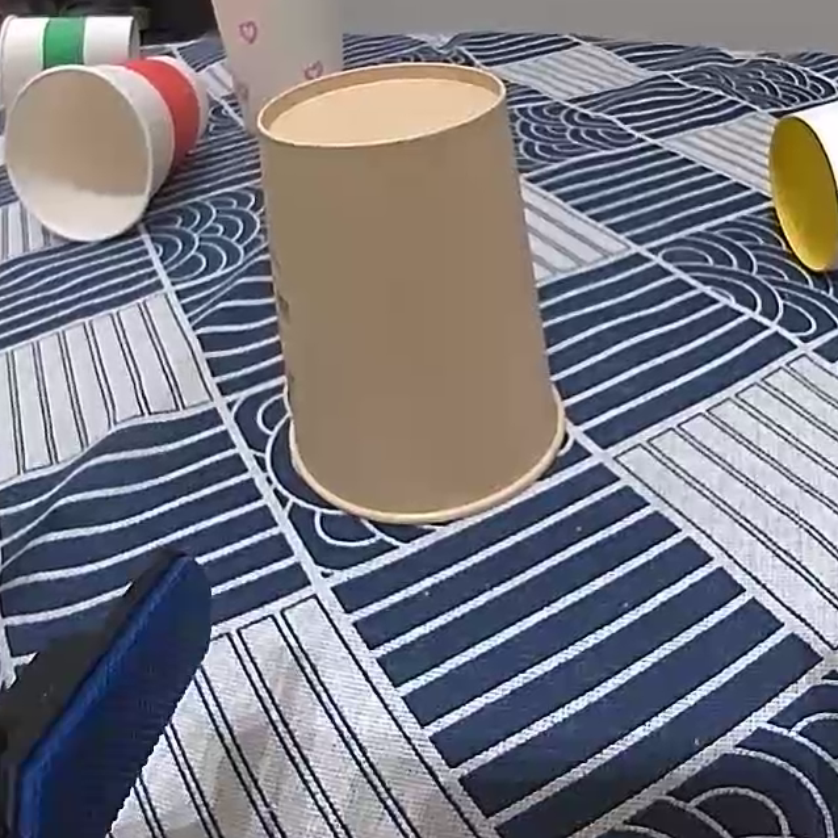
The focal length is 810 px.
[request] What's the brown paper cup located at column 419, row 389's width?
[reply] 5.3 cm
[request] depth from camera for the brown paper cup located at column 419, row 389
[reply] 16.2 cm
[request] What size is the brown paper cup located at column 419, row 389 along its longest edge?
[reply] 10.1 cm
